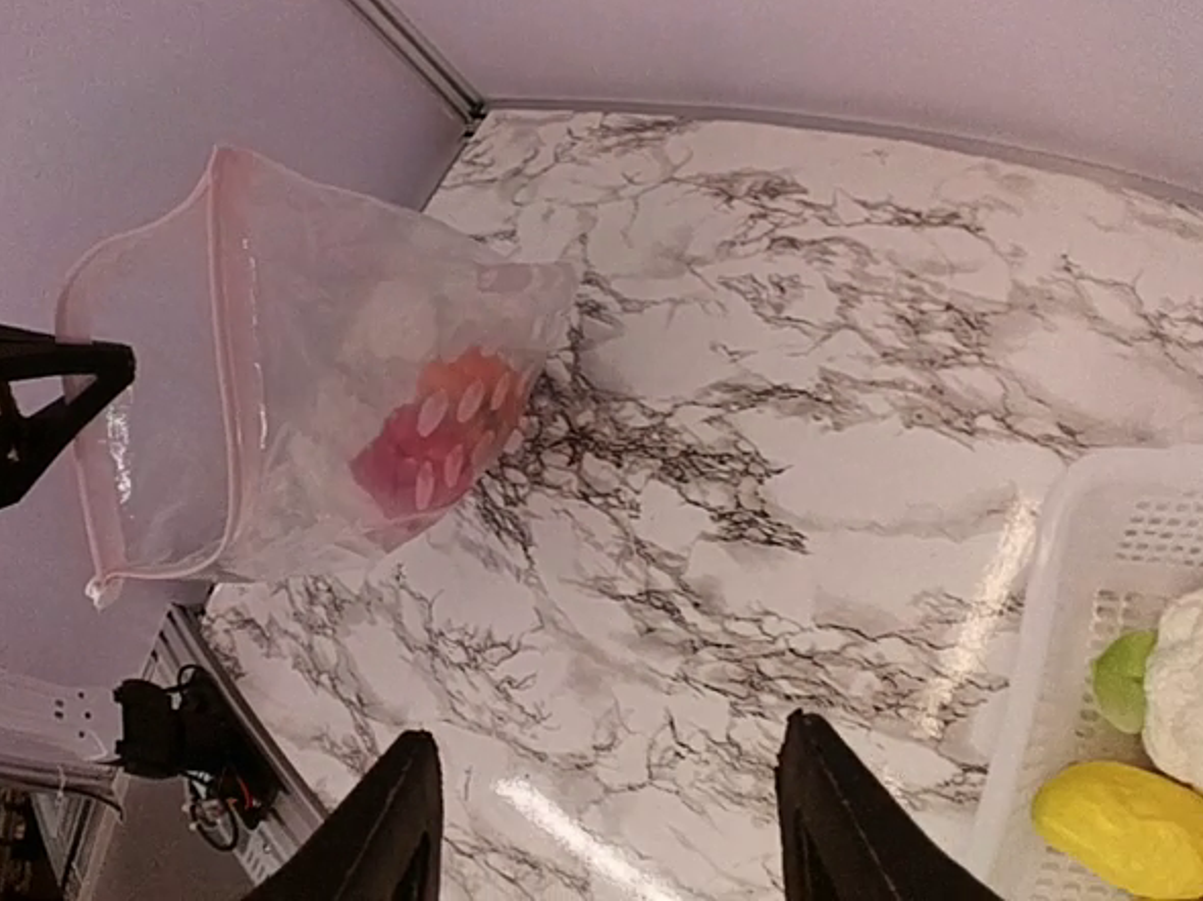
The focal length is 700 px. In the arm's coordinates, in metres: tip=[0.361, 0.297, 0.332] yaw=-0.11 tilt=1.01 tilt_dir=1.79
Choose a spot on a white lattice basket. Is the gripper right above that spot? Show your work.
White lattice basket: at (1144, 524)
Where the gripper would land: (865, 728)
Gap right in the picture ≈ 0.163 m
Gap up in the picture ≈ 0.070 m
Picture right, in the arm's axes = (cos(yaw), sin(yaw)) = (cos(-0.11), sin(-0.11)) = (0.994, -0.110)
Picture up, in the arm's axes = (-sin(yaw), cos(yaw)) = (0.110, 0.994)
Move = gap right × picture right + gap up × picture up = 0.163 × (0.994, -0.110) + 0.070 × (0.110, 0.994) = (0.170, 0.052) m
New position = tip + move = (0.361, 0.297) + (0.170, 0.052) = (0.531, 0.349) m
Length of the move = √(0.170² + 0.052²) = 0.178 m
Lined up (within 0.02 m)? 0.178 ≥ 0.02, so no
